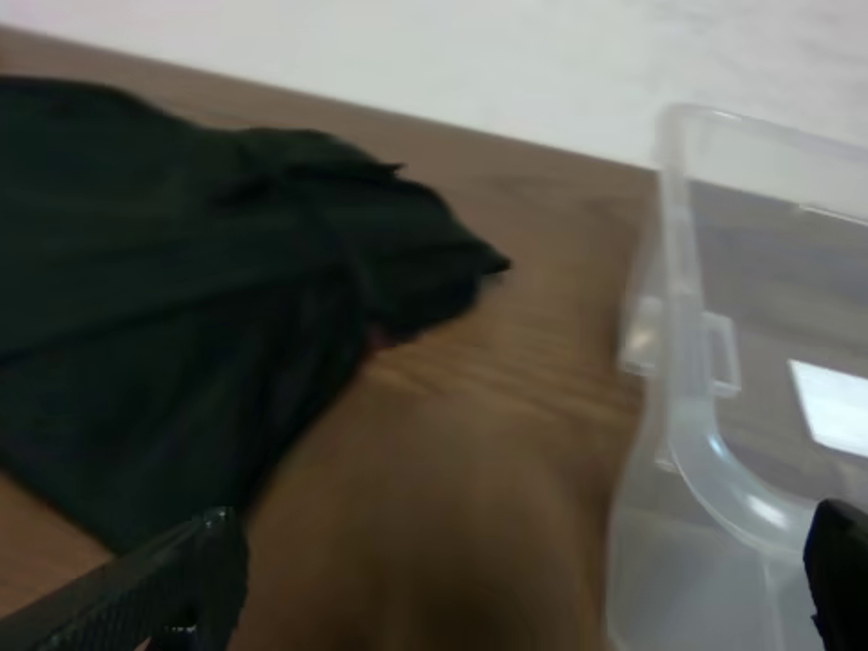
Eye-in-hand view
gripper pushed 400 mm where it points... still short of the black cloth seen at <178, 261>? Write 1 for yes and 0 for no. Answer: 0
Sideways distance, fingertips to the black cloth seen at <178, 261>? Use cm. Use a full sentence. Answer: I need to move sideways to line up with the black cloth seen at <178, 261>, and the move is 14.5 cm left.
